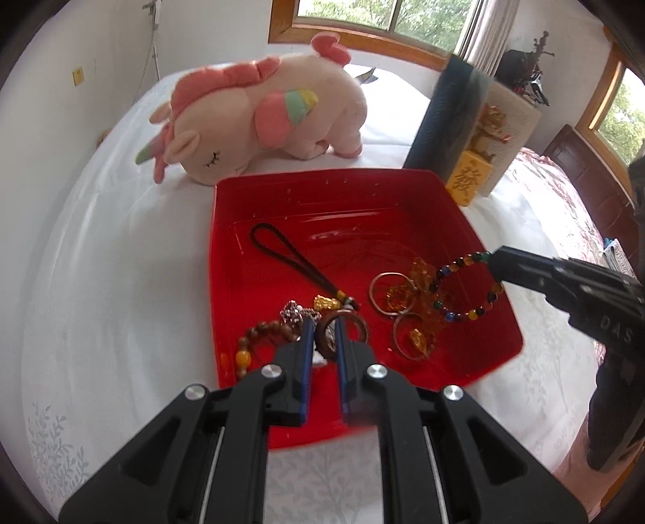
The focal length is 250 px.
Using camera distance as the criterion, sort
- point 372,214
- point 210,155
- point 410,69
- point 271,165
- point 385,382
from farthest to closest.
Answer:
point 410,69 > point 271,165 > point 372,214 > point 210,155 > point 385,382

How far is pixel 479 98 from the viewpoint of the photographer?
0.630 ft

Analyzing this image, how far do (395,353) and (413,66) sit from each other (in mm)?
2027

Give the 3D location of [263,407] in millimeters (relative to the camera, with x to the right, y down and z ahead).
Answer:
(-19, 44, 67)

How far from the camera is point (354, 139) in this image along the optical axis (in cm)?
33.4

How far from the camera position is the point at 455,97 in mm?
203

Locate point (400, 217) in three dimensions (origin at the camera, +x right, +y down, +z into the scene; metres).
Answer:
(0.102, -0.064, 0.312)

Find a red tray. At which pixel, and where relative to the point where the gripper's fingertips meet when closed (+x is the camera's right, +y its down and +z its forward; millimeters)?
(306, 190), offset (-17, -116, 127)

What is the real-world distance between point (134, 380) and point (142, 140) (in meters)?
0.450

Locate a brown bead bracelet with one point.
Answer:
(258, 335)

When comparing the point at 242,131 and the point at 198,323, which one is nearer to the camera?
the point at 198,323

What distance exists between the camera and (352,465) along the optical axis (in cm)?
16.0

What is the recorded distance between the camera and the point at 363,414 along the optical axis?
0.071 m

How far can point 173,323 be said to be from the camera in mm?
204

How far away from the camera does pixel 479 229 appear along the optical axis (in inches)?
12.98

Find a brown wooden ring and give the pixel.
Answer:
[355, 321]

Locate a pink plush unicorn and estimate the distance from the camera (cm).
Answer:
[262,117], 22.5 cm

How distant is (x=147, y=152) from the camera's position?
8.39 inches

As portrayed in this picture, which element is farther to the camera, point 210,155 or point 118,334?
point 210,155

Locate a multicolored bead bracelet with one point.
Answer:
(464,290)

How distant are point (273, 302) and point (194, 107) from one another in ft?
0.739

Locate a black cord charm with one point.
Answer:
[290, 258]

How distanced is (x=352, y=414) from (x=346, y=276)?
0.625 feet
